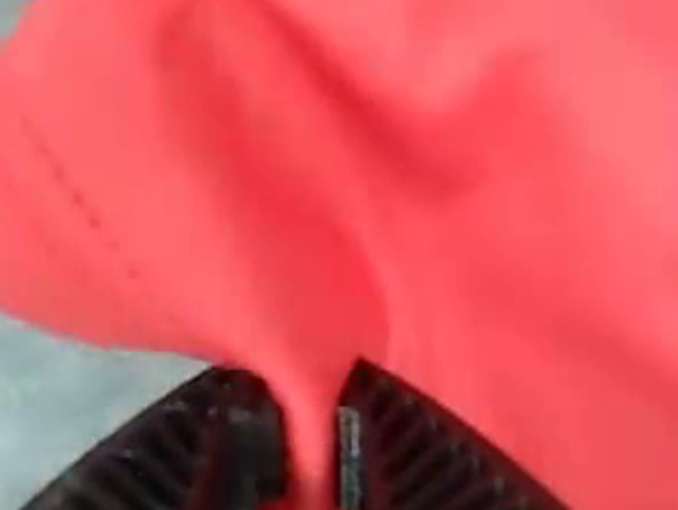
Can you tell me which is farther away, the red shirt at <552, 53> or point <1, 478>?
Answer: point <1, 478>
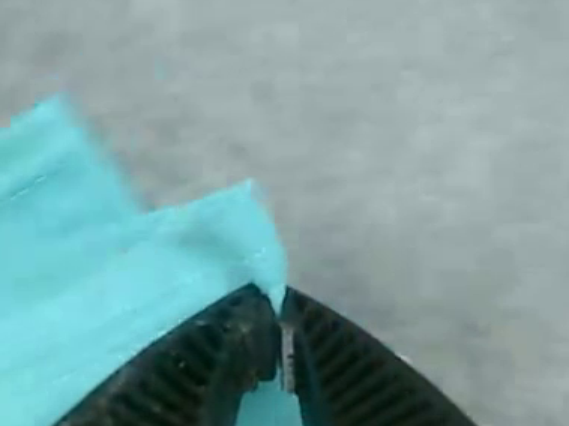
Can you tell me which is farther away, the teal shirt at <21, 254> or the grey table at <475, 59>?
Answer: the grey table
